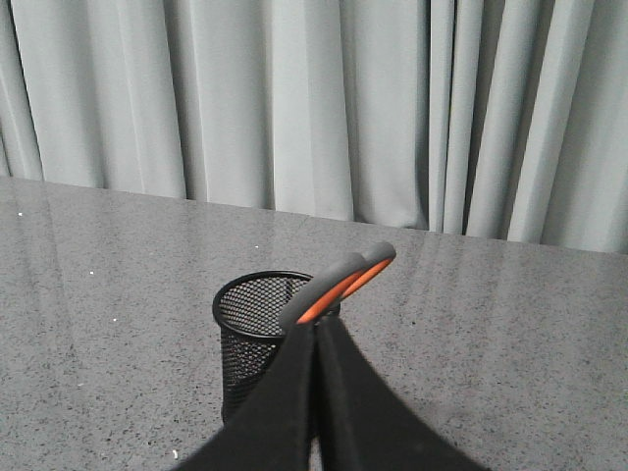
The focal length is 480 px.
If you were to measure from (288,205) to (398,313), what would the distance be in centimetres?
32.0

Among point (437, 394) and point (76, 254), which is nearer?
point (437, 394)

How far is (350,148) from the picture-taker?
2.443ft

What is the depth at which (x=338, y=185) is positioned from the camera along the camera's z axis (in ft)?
2.425

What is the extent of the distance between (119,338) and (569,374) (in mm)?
410

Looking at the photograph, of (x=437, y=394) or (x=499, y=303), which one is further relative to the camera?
(x=499, y=303)

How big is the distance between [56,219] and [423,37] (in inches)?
22.92

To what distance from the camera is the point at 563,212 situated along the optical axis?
2.380 feet

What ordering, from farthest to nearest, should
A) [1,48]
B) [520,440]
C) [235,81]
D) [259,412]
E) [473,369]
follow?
1. [1,48]
2. [235,81]
3. [473,369]
4. [520,440]
5. [259,412]

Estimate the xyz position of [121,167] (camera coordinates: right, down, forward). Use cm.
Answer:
(-33.9, -10.0, 83.2)

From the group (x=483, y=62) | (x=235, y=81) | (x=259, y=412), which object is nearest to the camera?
(x=259, y=412)

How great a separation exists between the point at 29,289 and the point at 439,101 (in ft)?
1.837

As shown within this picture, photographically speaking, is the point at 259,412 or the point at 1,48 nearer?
the point at 259,412

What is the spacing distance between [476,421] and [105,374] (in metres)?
0.302

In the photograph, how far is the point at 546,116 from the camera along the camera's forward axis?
65.4 cm

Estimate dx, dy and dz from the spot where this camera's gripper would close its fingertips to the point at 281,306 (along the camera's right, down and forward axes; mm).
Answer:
(-31, 35, 274)

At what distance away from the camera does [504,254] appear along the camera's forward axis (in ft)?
2.144

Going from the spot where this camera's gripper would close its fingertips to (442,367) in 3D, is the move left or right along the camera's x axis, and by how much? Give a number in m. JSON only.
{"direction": "right", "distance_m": 0.110}

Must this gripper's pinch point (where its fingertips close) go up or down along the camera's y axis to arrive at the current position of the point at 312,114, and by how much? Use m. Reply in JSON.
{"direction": "up", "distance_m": 0.192}

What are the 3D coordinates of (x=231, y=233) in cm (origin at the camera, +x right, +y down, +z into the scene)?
(-12.3, 1.1, 68.0)

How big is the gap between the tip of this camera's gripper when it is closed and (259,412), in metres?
0.043

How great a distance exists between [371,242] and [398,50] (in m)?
0.273

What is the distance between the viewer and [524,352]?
45.6 centimetres

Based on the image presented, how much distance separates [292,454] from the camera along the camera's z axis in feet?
0.208

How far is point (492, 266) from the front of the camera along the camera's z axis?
621 millimetres

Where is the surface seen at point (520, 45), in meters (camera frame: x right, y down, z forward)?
(0.267, -0.236, 0.637)

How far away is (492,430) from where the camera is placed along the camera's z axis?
0.366 m
